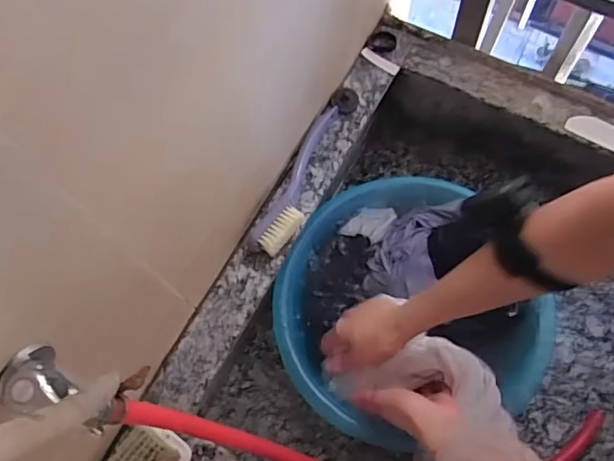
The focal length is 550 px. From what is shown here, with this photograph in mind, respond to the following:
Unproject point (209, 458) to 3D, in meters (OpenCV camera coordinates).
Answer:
(-0.106, 0.248, 0.596)

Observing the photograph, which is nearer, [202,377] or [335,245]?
[202,377]

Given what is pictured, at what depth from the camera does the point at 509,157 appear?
0.883m

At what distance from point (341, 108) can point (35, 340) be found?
488 mm

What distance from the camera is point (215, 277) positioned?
0.667 m

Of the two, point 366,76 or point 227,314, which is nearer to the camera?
point 227,314

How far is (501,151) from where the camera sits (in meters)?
0.884

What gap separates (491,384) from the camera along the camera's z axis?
63.8 centimetres

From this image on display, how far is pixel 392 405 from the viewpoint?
1.881 feet

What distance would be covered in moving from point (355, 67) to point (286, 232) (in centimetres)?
27.7

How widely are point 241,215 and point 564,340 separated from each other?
497mm

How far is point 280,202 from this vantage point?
68.9 cm

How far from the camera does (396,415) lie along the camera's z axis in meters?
0.568

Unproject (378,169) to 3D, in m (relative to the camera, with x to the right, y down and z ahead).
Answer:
(0.118, -0.101, 0.913)

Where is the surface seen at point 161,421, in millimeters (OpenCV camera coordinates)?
(-124, 163, 470)

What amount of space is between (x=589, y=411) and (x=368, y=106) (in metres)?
0.522

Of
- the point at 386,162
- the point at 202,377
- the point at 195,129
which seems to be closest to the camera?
the point at 195,129

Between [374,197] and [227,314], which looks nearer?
[227,314]

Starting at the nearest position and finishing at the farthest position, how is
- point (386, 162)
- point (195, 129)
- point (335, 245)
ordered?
1. point (195, 129)
2. point (335, 245)
3. point (386, 162)

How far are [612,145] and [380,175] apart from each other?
343 millimetres

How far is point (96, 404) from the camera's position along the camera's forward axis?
0.344 m

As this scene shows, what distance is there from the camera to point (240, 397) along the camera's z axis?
2.556ft

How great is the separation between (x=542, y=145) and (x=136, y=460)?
0.677 m
